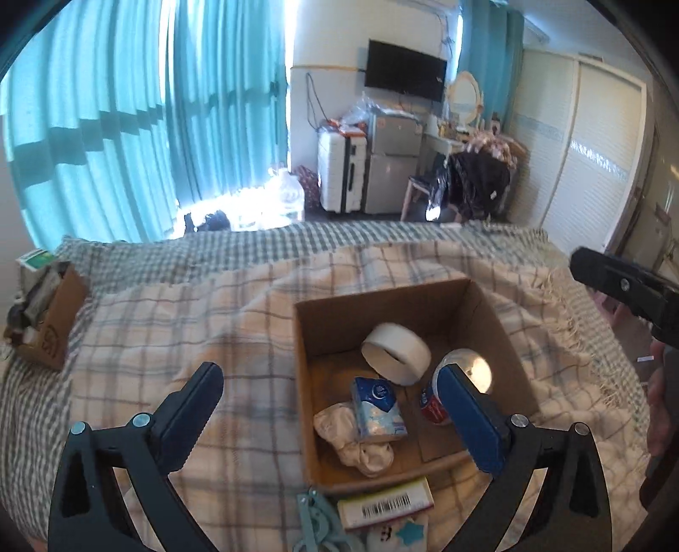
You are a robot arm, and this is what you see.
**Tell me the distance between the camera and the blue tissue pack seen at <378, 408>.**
Approx. 24.6 centimeters

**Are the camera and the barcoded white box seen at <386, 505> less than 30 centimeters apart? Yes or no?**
Yes

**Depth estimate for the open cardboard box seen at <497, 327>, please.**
Approx. 24.0 centimeters

